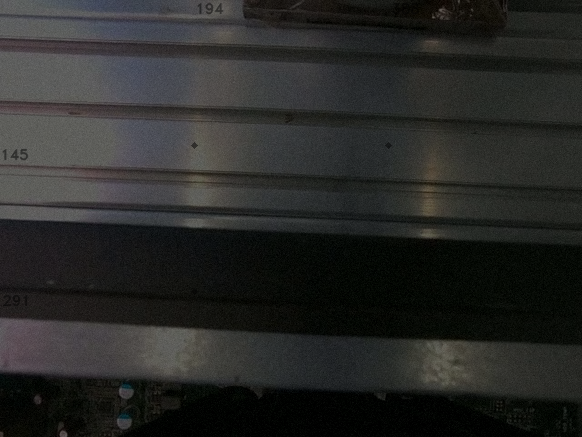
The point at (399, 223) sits nine inches from the camera.
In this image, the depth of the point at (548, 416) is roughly seven inches.
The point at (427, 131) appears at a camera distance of nine inches.
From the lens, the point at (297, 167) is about nine inches away.
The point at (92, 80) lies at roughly nine inches from the camera.
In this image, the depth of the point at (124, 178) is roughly nine inches.
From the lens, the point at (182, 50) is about nine inches away.
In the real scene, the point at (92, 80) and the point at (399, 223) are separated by eight inches, point to point.
